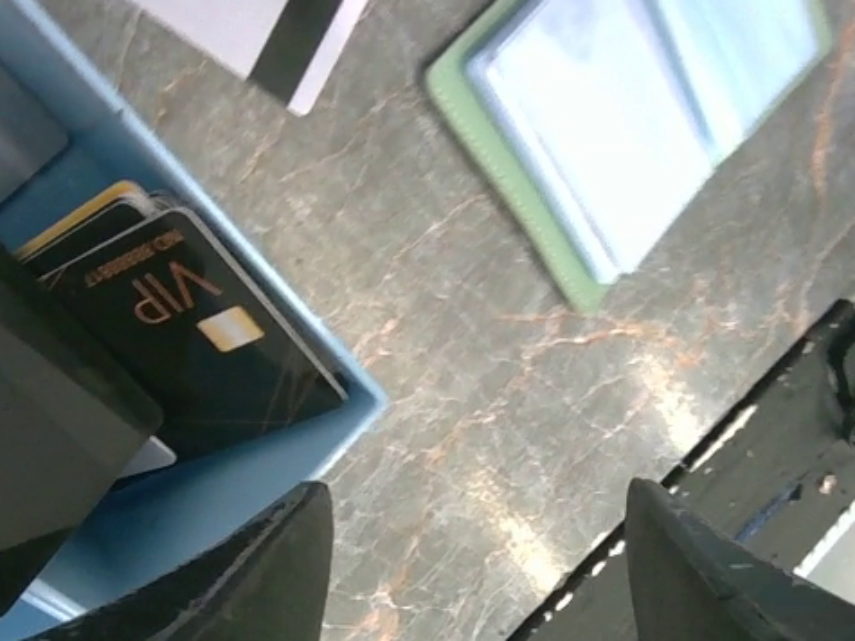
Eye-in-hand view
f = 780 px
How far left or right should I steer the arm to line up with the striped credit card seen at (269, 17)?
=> Left: 5.4 centimetres
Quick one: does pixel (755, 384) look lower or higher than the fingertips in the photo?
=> Higher
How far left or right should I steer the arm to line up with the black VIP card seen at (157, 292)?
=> Left: 6.2 centimetres
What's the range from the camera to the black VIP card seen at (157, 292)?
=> About 15.1 centimetres
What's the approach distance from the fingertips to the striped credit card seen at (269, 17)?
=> About 12.7 centimetres
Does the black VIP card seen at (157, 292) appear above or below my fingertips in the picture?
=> Above
